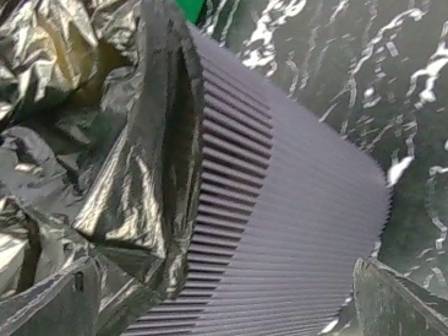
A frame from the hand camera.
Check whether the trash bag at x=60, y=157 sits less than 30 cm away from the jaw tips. Yes
